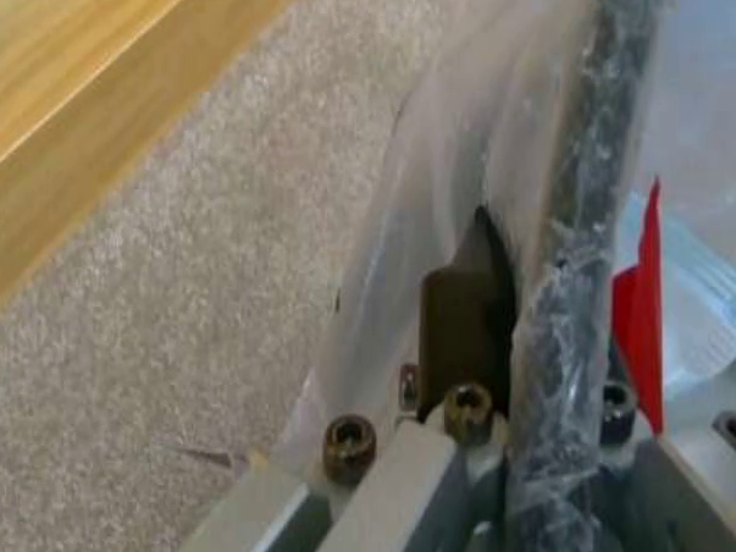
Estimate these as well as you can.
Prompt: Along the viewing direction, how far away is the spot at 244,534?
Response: 82 mm

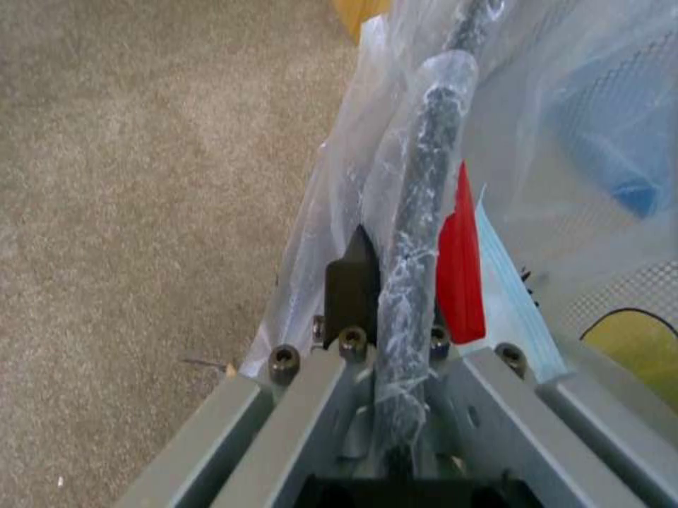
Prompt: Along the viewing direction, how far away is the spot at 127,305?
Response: 365 mm

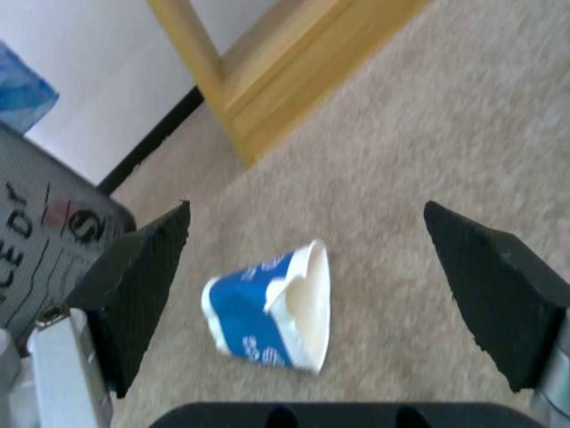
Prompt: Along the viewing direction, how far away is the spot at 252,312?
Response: 258 mm

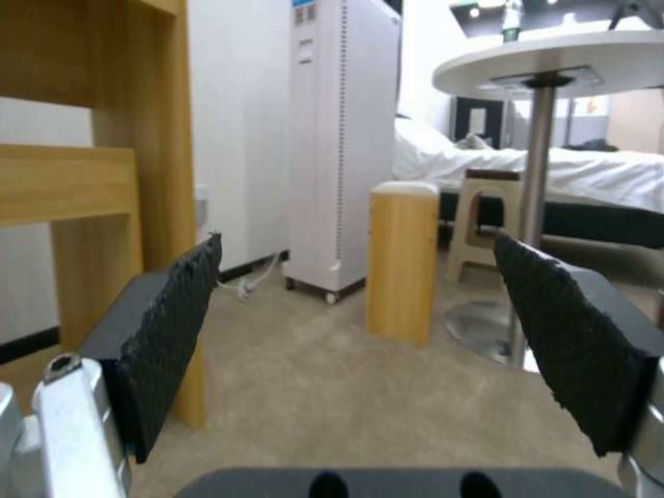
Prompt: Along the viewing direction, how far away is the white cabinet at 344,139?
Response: 1399 mm

